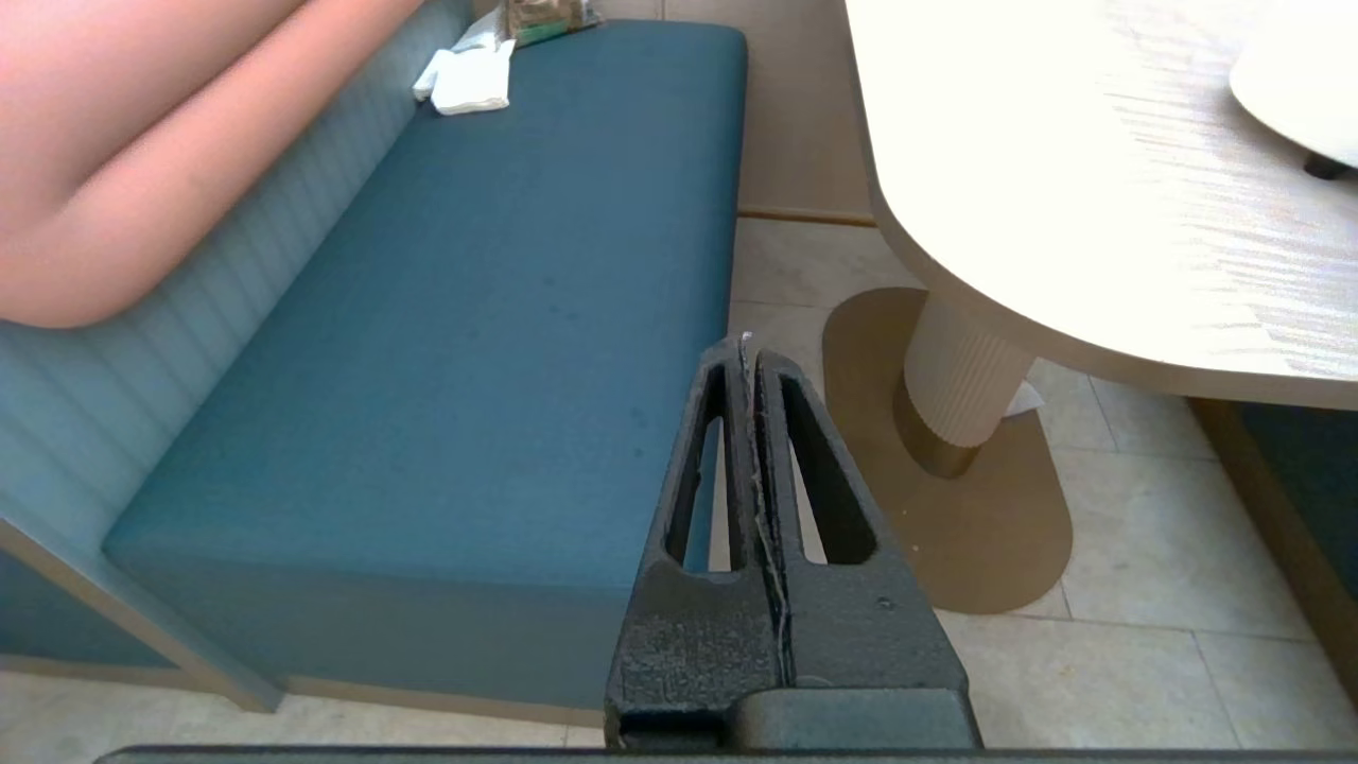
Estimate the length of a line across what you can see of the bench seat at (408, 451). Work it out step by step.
Actual span ≈ 108.7 cm
Opposite edges: (331, 691), (540, 46)
Span in the image = √((540 - 331)² + (691 - 46)²) = 678 px
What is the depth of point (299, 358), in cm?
74.8
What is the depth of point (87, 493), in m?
0.59
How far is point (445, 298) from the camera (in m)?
0.81
